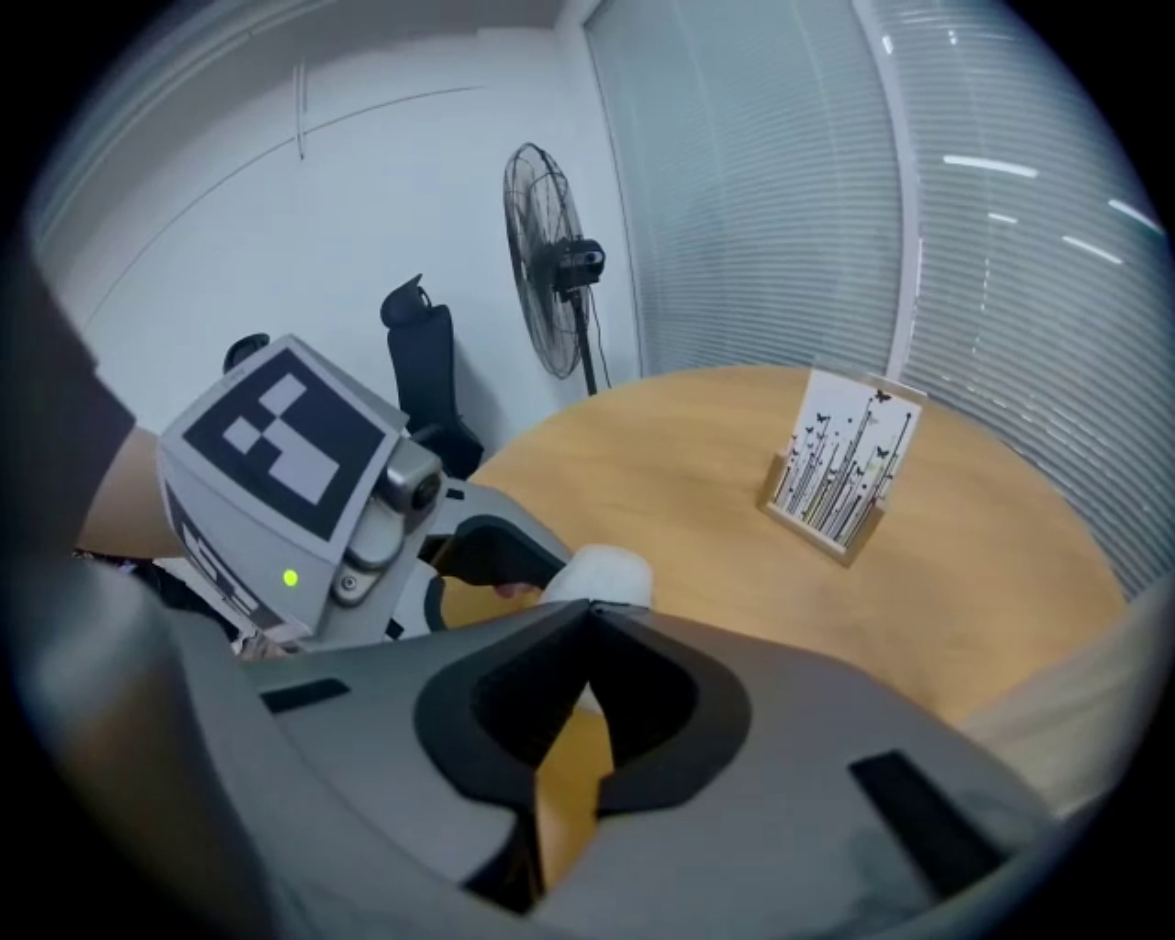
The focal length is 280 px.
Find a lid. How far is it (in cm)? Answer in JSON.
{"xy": [604, 579], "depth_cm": 14.0}
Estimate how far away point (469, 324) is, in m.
1.221
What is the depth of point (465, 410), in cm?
143.7
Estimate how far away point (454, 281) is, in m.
1.096
